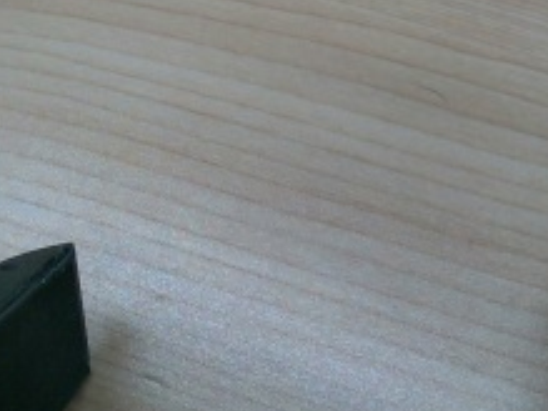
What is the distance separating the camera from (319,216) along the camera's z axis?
0.356ft

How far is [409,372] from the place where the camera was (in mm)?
93

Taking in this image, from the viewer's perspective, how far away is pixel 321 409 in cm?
9.1

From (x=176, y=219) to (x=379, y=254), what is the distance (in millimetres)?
41

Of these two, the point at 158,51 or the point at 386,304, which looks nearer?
the point at 386,304

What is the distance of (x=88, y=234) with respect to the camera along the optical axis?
10.9 centimetres

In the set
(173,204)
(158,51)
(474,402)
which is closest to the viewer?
(474,402)

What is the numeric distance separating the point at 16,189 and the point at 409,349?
85mm

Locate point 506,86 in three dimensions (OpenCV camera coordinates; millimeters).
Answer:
(53, -27, 122)

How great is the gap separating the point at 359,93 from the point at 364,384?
64 millimetres

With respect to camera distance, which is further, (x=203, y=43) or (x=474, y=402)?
(x=203, y=43)

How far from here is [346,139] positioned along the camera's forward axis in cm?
11.7

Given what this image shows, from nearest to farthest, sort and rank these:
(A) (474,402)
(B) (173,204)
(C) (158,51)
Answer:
(A) (474,402)
(B) (173,204)
(C) (158,51)

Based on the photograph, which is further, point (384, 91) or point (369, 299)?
point (384, 91)

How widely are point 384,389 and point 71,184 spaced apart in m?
0.074

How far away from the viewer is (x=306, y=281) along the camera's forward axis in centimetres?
10.2

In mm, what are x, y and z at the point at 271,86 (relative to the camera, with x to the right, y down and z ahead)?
(0, -27, 125)

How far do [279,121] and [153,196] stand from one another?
0.031m

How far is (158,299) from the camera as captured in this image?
0.334ft

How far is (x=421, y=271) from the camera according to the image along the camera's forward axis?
102 mm

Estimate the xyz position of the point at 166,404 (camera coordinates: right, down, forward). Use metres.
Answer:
(-0.018, 0.034, 0.093)

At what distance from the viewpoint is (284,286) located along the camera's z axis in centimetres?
10.2

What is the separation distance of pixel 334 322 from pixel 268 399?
0.018 m
